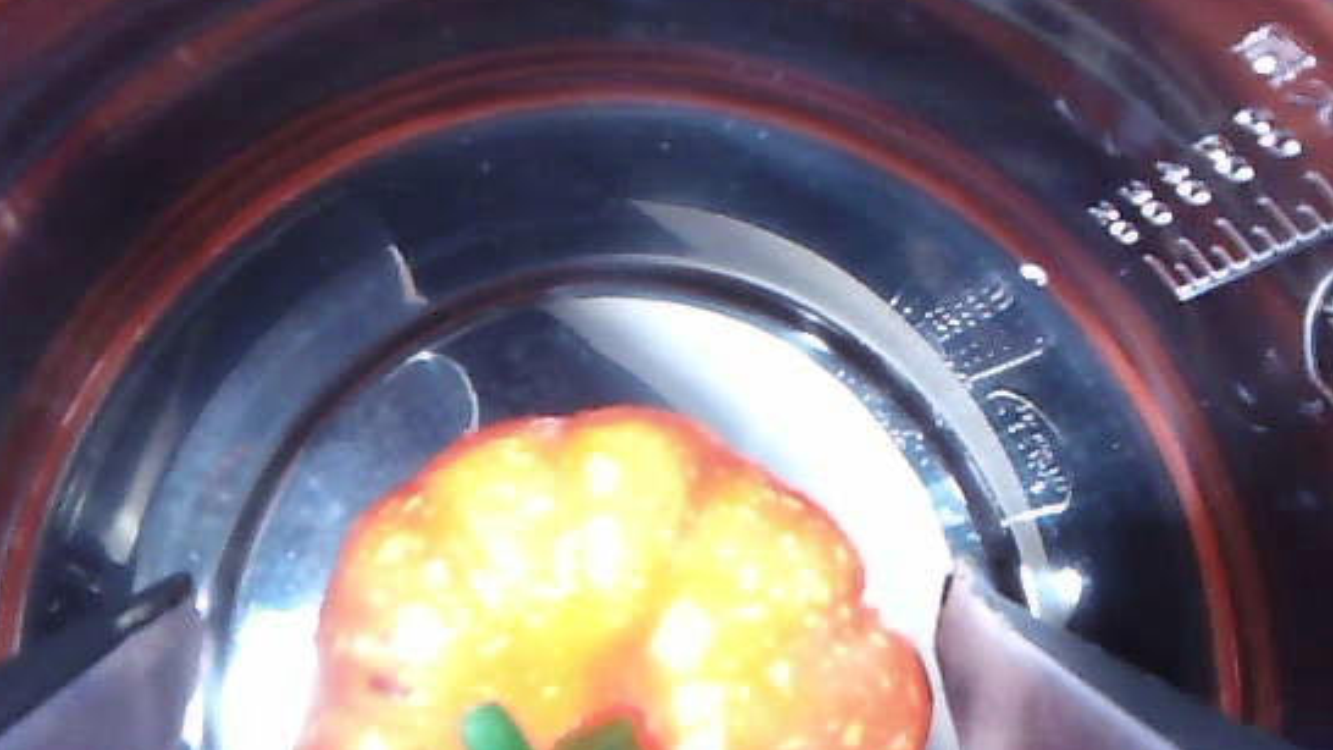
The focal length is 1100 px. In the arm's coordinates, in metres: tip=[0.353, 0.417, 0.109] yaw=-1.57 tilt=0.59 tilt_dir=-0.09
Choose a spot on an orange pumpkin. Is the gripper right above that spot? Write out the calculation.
Orange pumpkin: pixel (628, 663)
Where the gripper would land: (572, 603)
Gap right in the image ≈ 0.005 m
Gap up in the image ≈ -0.006 m
Image right, in the arm's axes = (cos(yaw), sin(yaw)) = (cos(-1.57), sin(-1.57)) = (0.001, -1.000)
Image up, in the arm's axes = (-sin(yaw), cos(yaw)) = (1.000, 0.001)
Move = gap right × image right + gap up × image up = 0.005 × (0.001, -1.000) + (-0.006) × (1.000, 0.001) = (-0.006, -0.005) m
Target = tip + move = (0.353, 0.417) + (-0.006, -0.005) = (0.347, 0.412) m
Length of the move = √((-0.006)² + (-0.005)²) = 0.008 m
Lined up (within 0.02 m)? 0.008 < 0.02, so yes
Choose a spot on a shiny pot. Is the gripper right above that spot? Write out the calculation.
Shiny pot: pixel (1141, 128)
Where the gripper would land: (572, 603)
Gap right in the image ≈ 0.068 m
Gap up in the image ≈ 0.058 m
Image right, in the arm's axes = (cos(yaw), sin(yaw)) = (cos(-1.57), sin(-1.57)) = (0.001, -1.000)
Image up, in the arm's axes = (-sin(yaw), cos(yaw)) = (1.000, 0.001)
Move = gap right × image right + gap up × image up = 0.068 × (0.001, -1.000) + 0.058 × (1.000, 0.001) = (0.058, -0.068) m
Target = tip + move = (0.353, 0.417) + (0.058, -0.068) = (0.411, 0.349) m
Length of the move = √(0.058² + (-0.068)²) = 0.089 m
Lined up (within 0.02 m)? 0.089 ≥ 0.02, so no
